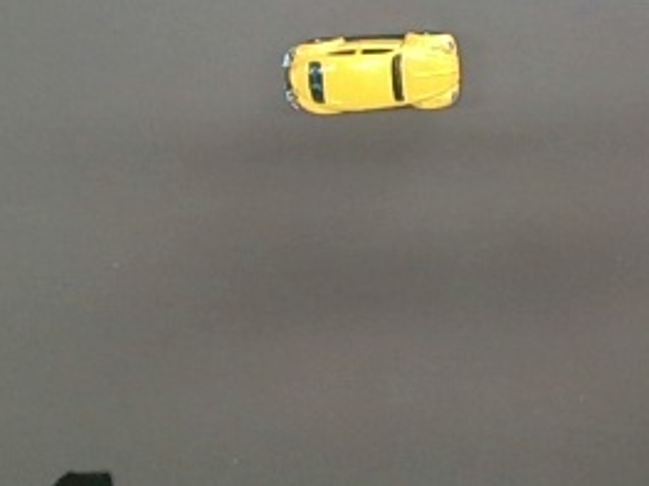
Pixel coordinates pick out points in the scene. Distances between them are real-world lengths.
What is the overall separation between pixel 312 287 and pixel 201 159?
114mm

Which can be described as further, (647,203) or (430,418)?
(430,418)

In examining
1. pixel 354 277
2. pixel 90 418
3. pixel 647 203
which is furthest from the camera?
pixel 90 418

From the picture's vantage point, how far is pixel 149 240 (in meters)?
0.668

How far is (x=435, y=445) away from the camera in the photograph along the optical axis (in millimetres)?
700

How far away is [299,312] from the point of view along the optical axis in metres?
0.675

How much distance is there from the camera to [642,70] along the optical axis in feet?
1.920

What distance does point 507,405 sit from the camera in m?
0.682

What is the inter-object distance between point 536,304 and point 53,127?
342mm

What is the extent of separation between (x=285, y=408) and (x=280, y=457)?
4.0 centimetres

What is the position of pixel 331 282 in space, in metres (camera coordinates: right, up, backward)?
(0.007, -0.026, -0.664)

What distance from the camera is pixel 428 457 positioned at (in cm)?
70.4

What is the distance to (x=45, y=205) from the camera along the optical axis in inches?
26.31

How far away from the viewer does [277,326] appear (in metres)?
0.680

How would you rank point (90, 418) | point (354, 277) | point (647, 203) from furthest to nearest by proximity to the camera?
point (90, 418) → point (354, 277) → point (647, 203)

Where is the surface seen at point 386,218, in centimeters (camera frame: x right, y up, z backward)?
(4.2, 1.7, -64.3)

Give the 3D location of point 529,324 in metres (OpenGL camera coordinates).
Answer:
(0.142, -0.056, -0.658)

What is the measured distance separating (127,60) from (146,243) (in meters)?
0.124

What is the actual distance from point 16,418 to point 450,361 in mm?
310

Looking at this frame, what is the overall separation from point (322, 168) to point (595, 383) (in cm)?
24.4

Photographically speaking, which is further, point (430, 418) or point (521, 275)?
point (430, 418)

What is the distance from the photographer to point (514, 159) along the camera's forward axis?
2.025 feet

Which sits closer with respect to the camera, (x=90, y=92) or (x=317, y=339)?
(x=90, y=92)
